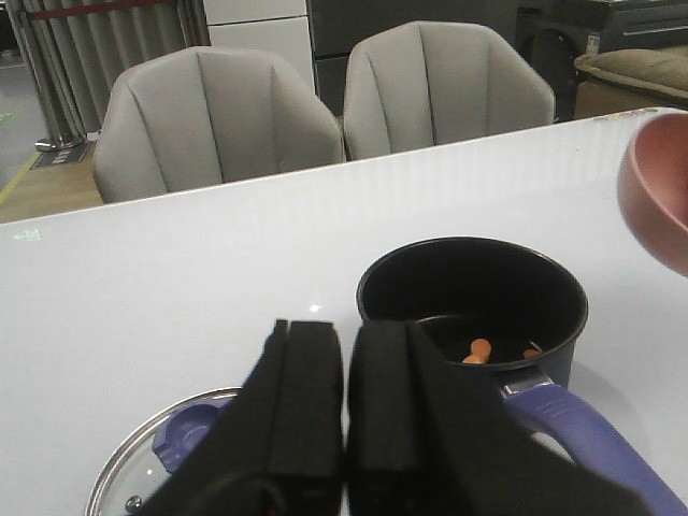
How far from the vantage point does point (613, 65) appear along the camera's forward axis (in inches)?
71.10

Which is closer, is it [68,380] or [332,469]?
[332,469]

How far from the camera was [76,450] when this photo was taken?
1.369 ft

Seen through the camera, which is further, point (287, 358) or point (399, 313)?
point (399, 313)

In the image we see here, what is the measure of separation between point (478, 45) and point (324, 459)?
1.270 meters

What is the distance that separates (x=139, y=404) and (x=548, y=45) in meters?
2.219

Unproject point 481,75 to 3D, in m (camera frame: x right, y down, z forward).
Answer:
(0.314, -0.365, 1.222)

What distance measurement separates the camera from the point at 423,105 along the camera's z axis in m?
1.243

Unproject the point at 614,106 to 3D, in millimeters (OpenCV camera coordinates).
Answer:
(903, -426, 1783)

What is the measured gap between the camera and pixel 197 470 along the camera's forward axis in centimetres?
6.9

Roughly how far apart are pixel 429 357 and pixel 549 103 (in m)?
1.202

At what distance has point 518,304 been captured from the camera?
1.512 ft

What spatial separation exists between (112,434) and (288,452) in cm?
41.7

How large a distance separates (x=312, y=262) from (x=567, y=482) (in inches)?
22.83

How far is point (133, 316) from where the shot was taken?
57.1 cm

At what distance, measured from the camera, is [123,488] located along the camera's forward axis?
0.384 m

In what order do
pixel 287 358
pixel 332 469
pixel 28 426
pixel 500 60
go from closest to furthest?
pixel 332 469, pixel 287 358, pixel 28 426, pixel 500 60

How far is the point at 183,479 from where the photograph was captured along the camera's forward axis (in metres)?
0.068

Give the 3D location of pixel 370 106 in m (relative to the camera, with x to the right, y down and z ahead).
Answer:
(0.055, -0.278, 1.154)

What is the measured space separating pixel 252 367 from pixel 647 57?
1.743 meters

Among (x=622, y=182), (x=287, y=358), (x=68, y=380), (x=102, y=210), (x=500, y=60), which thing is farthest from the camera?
(x=500, y=60)

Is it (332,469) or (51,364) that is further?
(51,364)

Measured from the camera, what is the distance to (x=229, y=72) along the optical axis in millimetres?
1119
